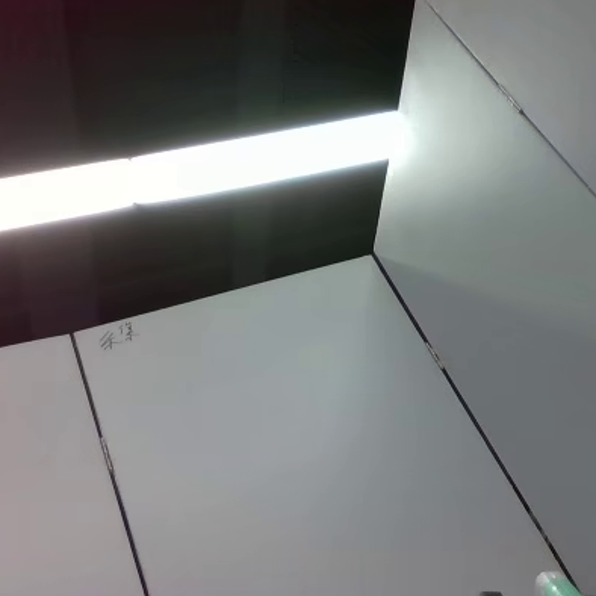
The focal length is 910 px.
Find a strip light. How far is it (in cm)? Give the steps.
Pixel: (155, 183)
Edge pixels: (149, 154), (158, 203)
Span in pixels = sqrt((158 - 149)^2 + (203 - 154)^2) = 50 px
Actual span ≈ 11.8 cm
Distance from the camera = focal length * actual span / span in pixels = 910 * 11.8 / 50 = 214.8 cm
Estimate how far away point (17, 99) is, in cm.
200.0
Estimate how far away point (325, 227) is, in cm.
289.8
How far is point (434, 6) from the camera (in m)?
1.029
